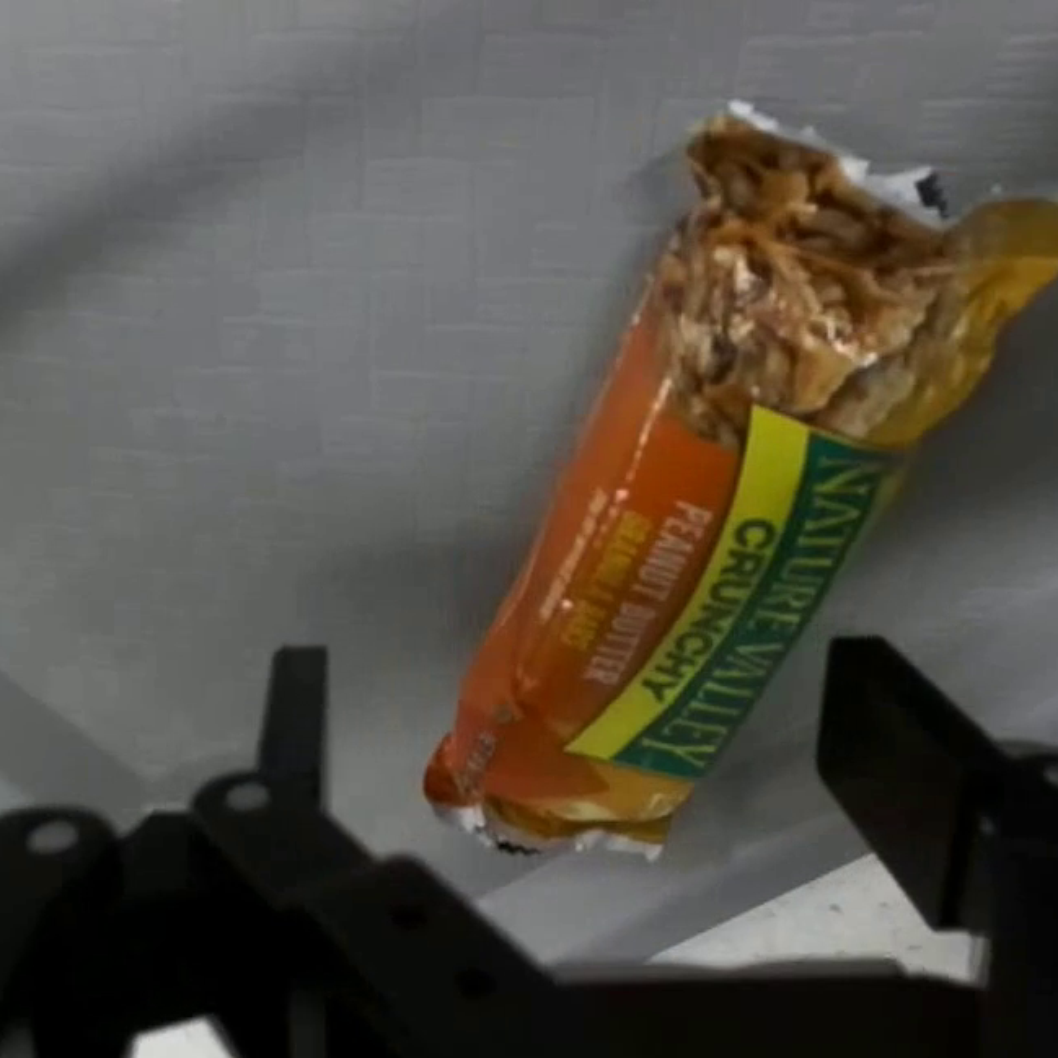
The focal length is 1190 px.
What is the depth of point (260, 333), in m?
0.188
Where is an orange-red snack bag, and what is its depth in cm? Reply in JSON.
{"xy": [830, 299], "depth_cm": 15.0}
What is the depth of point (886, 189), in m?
0.143
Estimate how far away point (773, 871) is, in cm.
21.7
